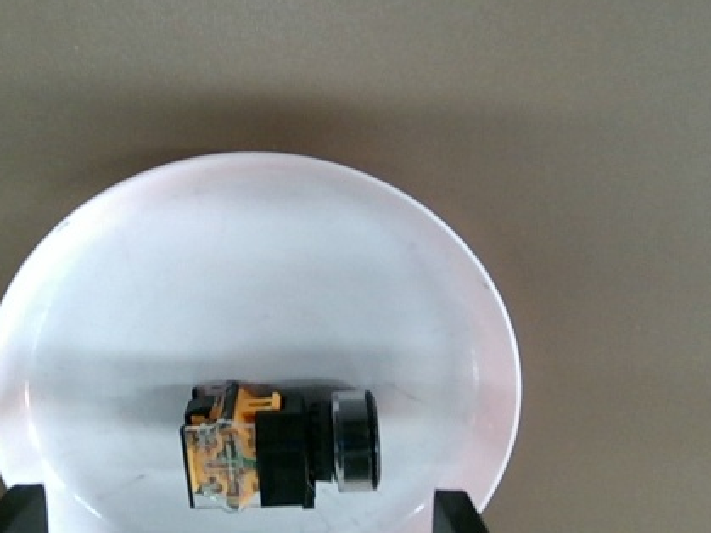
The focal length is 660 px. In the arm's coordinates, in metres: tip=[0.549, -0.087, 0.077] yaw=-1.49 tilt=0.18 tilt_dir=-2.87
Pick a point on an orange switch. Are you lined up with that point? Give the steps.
Orange switch: pixel (272, 447)
Spot straight below the gripper: (249, 364)
Gap right in the picture: about 0.008 m
Gap up in the picture: about -0.017 m
Picture right, in the arm's axes = (cos(yaw), sin(yaw)) = (cos(-1.49), sin(-1.49)) = (0.081, -0.997)
Picture up, in the arm's axes = (-sin(yaw), cos(yaw)) = (0.997, 0.081)
Move = gap right * picture right + gap up * picture up = 0.008 * (0.081, -0.997) + (-0.017) * (0.997, 0.081) = (-0.016, -0.009) m
New position = tip + move = (0.549, -0.087) + (-0.016, -0.009) = (0.533, -0.096) m
Length of the move = sqrt((-0.016)^2 + (-0.009)^2) = 0.018 m
Lined up (within 0.02 m)? 0.018 < 0.02, so yes
